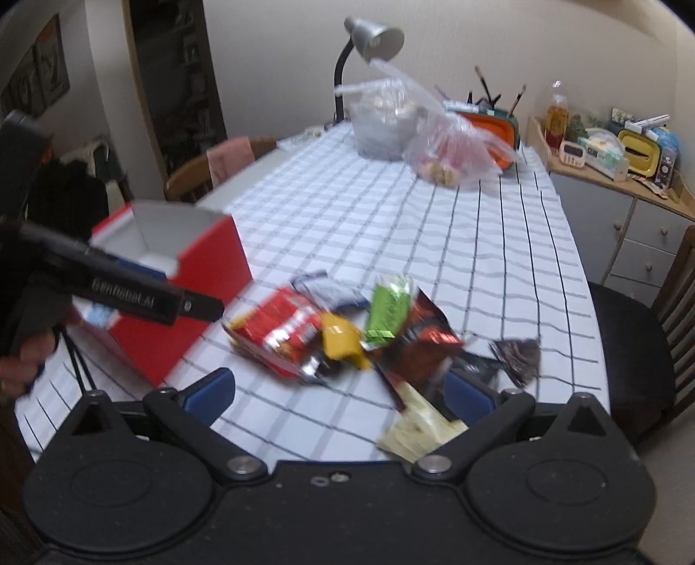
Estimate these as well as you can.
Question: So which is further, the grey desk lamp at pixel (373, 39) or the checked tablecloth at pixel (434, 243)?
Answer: The grey desk lamp

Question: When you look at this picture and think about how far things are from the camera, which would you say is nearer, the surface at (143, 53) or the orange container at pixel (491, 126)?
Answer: The orange container at pixel (491, 126)

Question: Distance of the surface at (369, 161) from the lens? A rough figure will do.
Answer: Approx. 76 cm

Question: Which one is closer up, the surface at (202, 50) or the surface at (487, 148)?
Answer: The surface at (487, 148)

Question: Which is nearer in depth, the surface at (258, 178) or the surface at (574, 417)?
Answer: The surface at (574, 417)

